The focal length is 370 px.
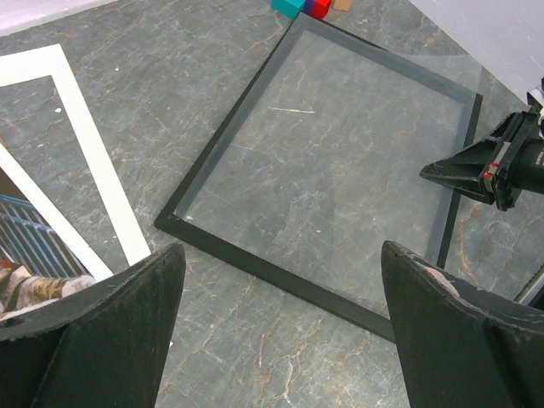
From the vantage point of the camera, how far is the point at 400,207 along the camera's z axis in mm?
493

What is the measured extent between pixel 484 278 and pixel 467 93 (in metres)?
0.324

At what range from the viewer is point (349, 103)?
1.834ft

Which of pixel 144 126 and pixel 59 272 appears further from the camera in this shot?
pixel 144 126

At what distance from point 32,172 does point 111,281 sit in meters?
0.415

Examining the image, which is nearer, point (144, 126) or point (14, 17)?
point (144, 126)

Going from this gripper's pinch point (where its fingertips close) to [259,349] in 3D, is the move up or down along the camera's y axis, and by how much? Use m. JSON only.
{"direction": "down", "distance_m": 0.137}

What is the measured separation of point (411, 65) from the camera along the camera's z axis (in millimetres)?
616

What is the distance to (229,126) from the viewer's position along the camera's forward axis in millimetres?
506

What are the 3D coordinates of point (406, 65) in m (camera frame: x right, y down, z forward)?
(0.230, -0.236, 0.614)

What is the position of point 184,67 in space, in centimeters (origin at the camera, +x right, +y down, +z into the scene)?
(-12.6, -19.9, 53.9)

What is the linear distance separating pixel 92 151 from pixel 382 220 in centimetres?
37.9

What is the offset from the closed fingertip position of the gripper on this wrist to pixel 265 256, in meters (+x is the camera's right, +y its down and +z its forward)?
(-0.011, 0.043, 0.288)

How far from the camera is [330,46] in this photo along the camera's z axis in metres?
0.605

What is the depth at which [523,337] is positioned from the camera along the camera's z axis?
0.193 ft

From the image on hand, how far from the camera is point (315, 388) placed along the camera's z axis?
0.384 metres

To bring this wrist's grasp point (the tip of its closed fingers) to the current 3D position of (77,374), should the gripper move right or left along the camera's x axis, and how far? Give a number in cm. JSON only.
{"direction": "left", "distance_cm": 4.2}

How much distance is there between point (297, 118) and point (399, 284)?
436mm

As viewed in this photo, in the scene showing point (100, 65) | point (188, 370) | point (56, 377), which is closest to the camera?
point (56, 377)

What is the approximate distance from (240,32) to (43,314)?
586 mm

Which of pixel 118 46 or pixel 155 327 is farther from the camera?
pixel 118 46

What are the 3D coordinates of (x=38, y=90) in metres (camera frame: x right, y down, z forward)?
(-0.303, -0.148, 0.486)

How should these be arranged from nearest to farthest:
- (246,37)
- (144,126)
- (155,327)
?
(155,327) < (144,126) < (246,37)

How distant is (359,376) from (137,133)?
397 millimetres

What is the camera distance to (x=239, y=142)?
499 millimetres

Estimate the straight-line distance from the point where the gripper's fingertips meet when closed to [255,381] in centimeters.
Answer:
28.3

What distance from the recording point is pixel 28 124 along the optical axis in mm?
463
